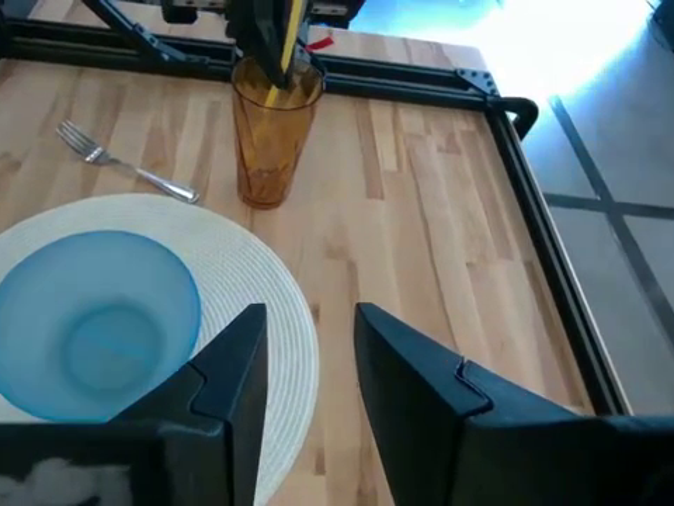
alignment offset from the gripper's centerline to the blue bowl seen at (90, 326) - Left by 18.9 cm, down by 16.6 cm
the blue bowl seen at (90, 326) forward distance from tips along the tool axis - 28.5 cm
